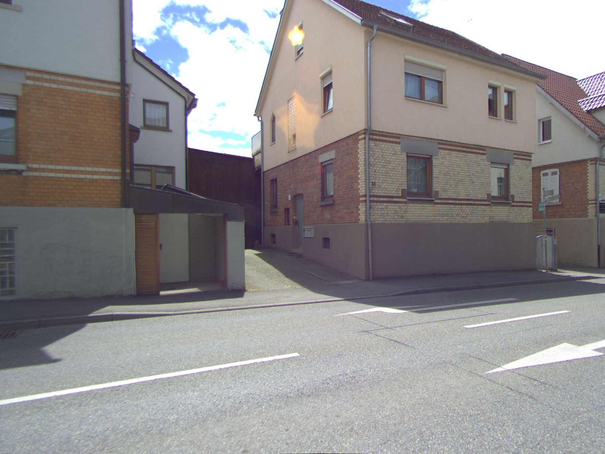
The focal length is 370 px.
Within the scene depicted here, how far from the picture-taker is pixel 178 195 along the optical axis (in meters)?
8.98

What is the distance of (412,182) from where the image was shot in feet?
41.9

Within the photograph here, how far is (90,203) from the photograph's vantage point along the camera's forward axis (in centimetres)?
817

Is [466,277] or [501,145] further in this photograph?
[501,145]

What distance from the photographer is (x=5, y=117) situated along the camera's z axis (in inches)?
314

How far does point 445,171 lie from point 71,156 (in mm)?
11032

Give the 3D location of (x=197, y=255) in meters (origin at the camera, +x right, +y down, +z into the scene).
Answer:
(-3.08, 0.82, 11.16)

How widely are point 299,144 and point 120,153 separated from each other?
807cm

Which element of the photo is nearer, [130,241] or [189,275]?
[130,241]

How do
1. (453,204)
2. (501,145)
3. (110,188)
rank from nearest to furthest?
1. (110,188)
2. (453,204)
3. (501,145)

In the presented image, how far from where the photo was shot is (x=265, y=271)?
12.0 m

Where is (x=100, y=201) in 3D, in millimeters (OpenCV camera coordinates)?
(-4346, -527, 8333)

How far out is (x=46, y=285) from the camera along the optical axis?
7.88m

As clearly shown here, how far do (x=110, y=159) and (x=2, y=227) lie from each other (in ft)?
7.66

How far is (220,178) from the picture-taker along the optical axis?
20.2 meters

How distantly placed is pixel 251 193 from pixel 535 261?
1427 cm

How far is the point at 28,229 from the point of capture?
25.4 ft

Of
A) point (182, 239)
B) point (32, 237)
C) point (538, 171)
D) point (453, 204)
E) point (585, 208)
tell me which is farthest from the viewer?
point (538, 171)

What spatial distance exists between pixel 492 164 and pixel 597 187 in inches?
294

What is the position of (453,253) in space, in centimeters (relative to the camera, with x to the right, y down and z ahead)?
(541, 91, 1299)

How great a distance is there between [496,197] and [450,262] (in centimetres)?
347

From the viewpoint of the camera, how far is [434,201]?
12.7 meters

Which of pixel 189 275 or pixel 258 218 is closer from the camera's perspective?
pixel 189 275
